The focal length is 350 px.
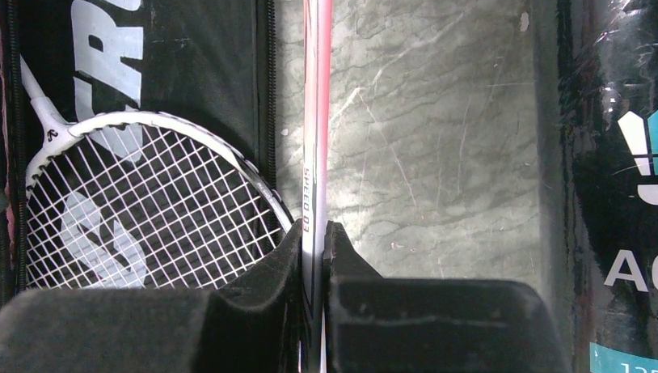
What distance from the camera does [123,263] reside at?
9.10 inches

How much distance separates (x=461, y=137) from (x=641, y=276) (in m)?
0.09

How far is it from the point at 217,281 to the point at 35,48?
178mm

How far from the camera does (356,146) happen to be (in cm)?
18.8

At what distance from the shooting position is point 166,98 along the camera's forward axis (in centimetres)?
19.9

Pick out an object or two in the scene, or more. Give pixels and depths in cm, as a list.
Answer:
- pink racket (318,114): 10.2 cm
- bench (432,154): 18.1 cm

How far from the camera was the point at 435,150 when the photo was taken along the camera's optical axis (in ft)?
0.59

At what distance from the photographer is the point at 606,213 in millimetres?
118

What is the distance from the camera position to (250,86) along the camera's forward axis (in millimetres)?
186

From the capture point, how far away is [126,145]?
21.3cm

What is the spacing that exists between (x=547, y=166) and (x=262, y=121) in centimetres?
13.6

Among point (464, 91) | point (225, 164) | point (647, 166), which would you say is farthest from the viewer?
point (225, 164)

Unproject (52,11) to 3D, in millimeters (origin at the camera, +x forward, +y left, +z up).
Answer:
(204, 161, 101)

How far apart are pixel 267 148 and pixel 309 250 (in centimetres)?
9.7

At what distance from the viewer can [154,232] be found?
8.70 inches

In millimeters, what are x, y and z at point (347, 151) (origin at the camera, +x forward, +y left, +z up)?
(190, -10, 19)

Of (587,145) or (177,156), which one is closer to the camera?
(587,145)

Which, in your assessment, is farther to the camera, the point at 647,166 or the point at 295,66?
the point at 295,66
